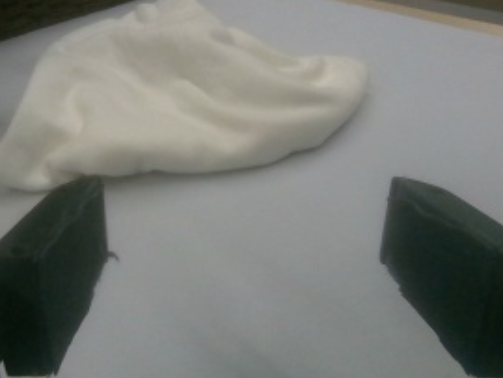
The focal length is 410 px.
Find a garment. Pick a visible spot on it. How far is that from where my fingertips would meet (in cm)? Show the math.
Where the fingertips would meet: at (240, 204), depth ≈ 11.2 cm
Garment: at (187, 90), depth ≈ 24.1 cm
Forward = object depth − fingertip depth = 24.1 − 11.2 = 12.9 cm
Right of the fingertips ≈ -2.1 cm
Down from the fingertips ≈ -5.9 cm
Distance = √(forward² + right² + down²) = √(12.9² + (-2.1)² + (-5.9)²) = 14.3 cm
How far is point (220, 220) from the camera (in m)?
0.19
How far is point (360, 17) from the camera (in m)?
0.40
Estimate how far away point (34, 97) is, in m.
0.22
